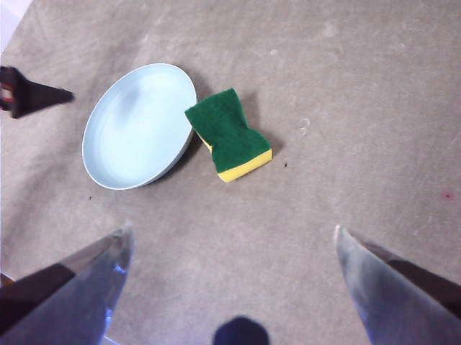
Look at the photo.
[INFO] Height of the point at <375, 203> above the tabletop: 0 centimetres
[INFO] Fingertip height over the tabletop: 22 centimetres
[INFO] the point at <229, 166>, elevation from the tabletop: 4 centimetres
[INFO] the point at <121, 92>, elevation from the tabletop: 2 centimetres
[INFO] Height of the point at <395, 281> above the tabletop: 25 centimetres
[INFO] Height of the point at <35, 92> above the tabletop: 14 centimetres
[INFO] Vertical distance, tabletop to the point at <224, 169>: 4 centimetres
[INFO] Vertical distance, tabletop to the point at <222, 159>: 4 centimetres
